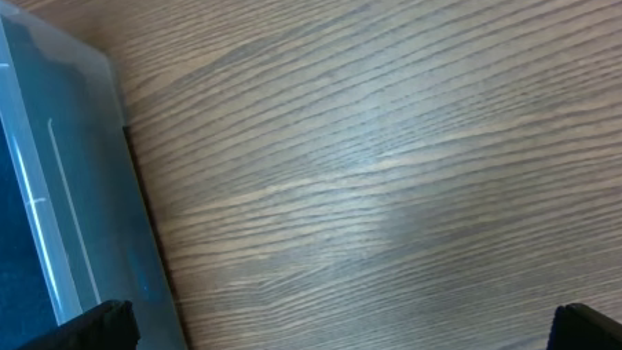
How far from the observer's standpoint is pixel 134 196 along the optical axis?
0.378 m

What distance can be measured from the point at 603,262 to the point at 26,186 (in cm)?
38.4

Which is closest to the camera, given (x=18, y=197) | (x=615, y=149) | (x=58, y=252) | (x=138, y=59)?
(x=58, y=252)

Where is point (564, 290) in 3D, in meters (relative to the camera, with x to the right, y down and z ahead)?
(0.191, 0.086, 0.323)

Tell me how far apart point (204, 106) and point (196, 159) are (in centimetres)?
4.5

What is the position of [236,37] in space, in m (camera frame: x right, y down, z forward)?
(-0.062, -0.115, 0.376)

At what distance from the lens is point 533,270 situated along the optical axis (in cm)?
32.8

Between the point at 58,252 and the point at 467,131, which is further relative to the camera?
the point at 467,131

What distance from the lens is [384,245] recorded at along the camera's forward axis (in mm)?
352

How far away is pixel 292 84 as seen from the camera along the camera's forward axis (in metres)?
0.366

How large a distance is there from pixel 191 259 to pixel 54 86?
16.9cm

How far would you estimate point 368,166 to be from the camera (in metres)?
0.354

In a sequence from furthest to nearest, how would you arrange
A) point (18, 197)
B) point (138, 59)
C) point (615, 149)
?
1. point (138, 59)
2. point (18, 197)
3. point (615, 149)

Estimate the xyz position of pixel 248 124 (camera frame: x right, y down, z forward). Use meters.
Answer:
(-0.051, -0.042, 0.375)

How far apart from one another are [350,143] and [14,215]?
271mm

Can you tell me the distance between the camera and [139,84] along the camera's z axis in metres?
0.395

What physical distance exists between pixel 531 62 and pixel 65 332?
34.2 cm

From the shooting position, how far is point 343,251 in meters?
0.359

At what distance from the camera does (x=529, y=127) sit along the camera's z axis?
32.7cm

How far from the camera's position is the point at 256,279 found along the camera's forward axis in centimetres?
37.6

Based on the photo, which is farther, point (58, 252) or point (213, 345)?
point (213, 345)

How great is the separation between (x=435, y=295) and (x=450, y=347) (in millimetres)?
42

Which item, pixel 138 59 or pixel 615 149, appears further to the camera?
pixel 138 59
